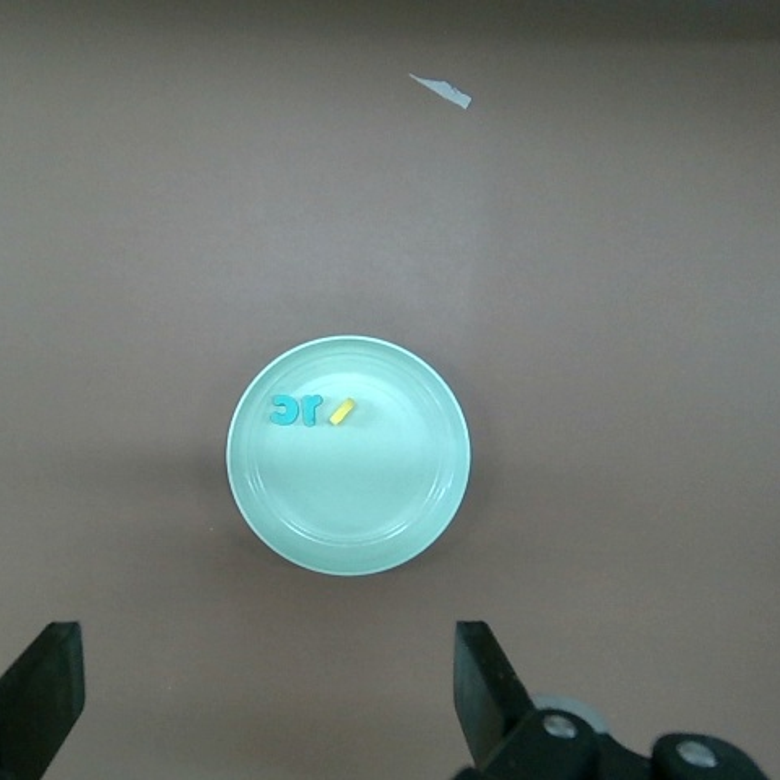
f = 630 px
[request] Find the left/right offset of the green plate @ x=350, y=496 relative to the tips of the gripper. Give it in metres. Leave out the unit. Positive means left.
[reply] -0.043
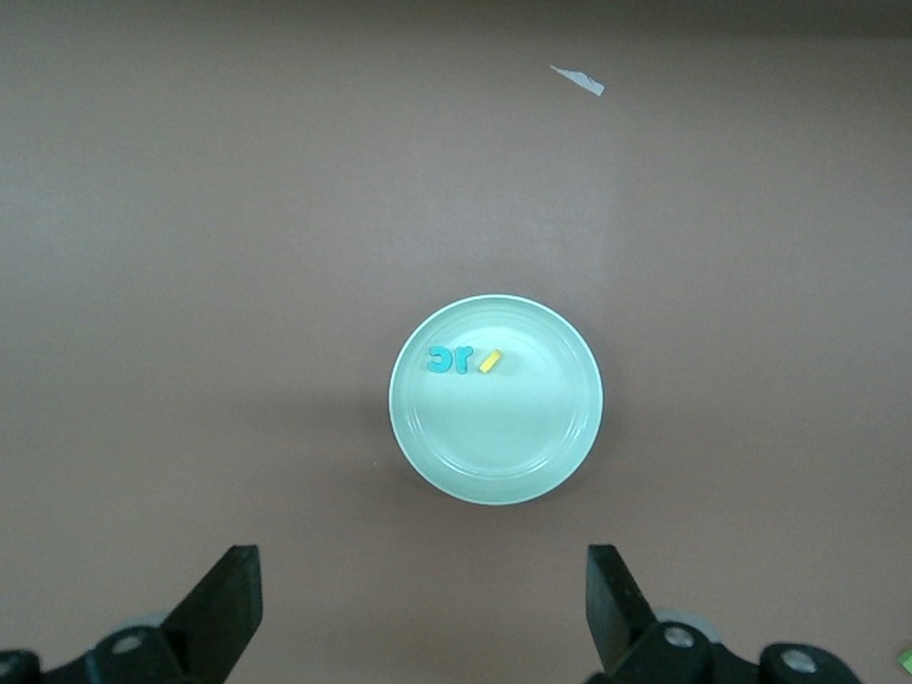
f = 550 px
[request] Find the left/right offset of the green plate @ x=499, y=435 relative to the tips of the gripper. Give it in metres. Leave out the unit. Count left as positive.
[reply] -0.047
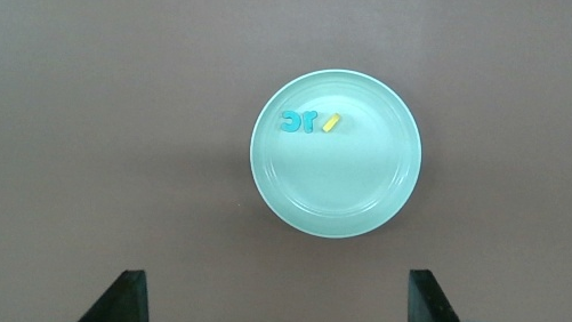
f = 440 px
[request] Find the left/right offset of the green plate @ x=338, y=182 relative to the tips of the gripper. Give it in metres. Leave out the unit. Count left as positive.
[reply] -0.047
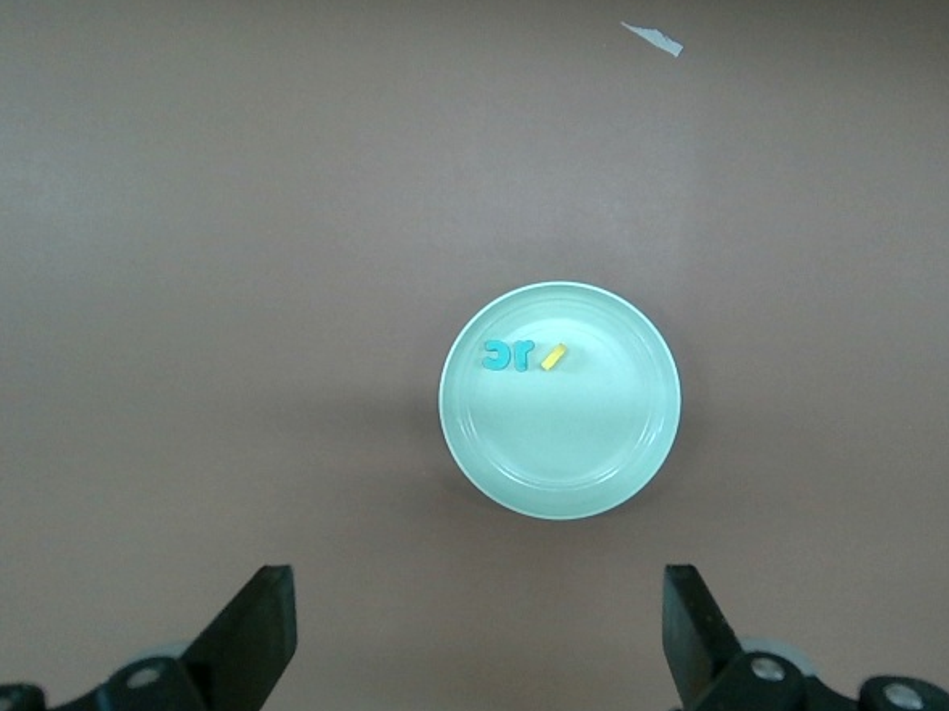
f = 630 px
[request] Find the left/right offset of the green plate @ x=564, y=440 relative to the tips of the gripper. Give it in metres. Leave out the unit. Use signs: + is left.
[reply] -0.047
